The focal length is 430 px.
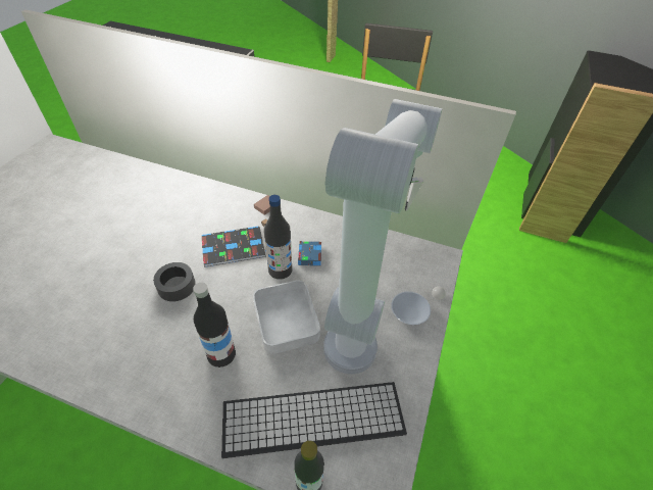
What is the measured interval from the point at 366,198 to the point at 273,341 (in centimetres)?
66.0

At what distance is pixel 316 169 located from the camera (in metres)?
1.601

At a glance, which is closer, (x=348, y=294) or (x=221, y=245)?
(x=348, y=294)

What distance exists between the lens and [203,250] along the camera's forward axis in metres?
1.382

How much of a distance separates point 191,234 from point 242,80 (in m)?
0.547

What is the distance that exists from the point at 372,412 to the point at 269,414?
0.821ft

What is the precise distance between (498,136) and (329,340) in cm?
77.0

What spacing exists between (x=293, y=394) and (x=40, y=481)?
4.348 ft

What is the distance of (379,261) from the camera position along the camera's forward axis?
821 mm

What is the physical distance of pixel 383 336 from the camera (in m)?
1.204

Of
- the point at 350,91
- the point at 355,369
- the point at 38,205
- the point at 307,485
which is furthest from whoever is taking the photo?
the point at 38,205

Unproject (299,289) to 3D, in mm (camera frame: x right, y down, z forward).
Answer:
(-82, 135, 1296)

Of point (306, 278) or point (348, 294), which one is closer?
point (348, 294)

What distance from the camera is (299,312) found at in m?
1.244

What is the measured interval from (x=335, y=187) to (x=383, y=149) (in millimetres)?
91

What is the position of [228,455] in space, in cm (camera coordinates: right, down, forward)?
(-22.4, 47.9, 97.1)

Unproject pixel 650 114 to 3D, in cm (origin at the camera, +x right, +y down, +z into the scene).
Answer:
(149.4, -60.0, 197.1)

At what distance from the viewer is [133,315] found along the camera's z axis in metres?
1.224

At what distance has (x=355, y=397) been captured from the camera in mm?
1066

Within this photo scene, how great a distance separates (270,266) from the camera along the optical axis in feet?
4.252

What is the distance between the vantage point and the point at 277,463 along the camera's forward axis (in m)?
0.975

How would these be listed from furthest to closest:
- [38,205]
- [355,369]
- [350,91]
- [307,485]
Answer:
[38,205] → [350,91] → [355,369] → [307,485]

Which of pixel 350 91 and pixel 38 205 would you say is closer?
pixel 350 91
